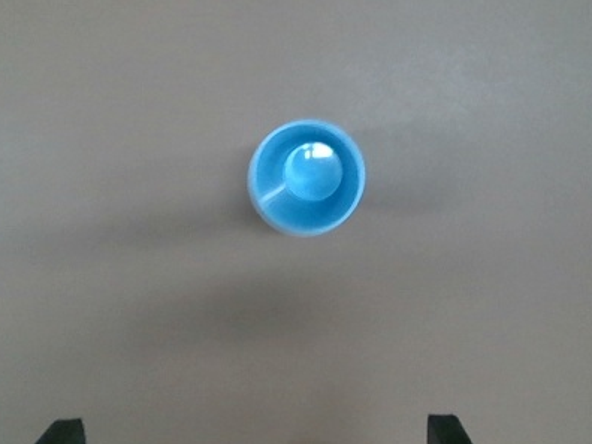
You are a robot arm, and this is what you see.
[INFO] the spot at pixel (538, 71) camera depth: 50.2 centimeters
[INFO] depth of the spot at pixel (453, 251): 52.9 centimeters
[INFO] the spot at pixel (48, 233) depth value: 55.4 centimeters
[INFO] estimated 3D distance, the spot at pixel (538, 71) to the spot at pixel (141, 141): 36.2 centimeters
[INFO] distance from the spot at pixel (453, 251) to the spot at pixel (552, 313): 10.7 centimeters
[INFO] line length the spot at pixel (160, 241) to the spot at pixel (48, 233): 11.0 centimeters
[INFO] range to the spot at pixel (483, 269): 52.9 centimeters
